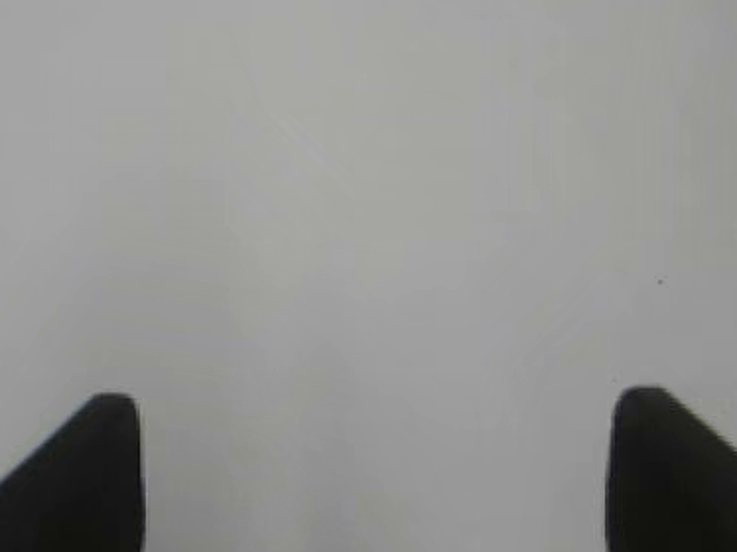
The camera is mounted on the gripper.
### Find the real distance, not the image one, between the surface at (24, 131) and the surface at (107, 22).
Roughly 9.2 cm in a straight line.

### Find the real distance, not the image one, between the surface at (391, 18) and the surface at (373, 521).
Roughly 29.6 cm in a straight line.

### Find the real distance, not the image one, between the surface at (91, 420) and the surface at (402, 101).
Roughly 41.4 cm in a straight line.

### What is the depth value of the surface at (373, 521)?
Close to 37.3 cm.

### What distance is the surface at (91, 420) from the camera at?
Roughly 11.0 cm.

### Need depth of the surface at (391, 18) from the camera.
The surface at (391, 18) sits about 54.8 cm away.

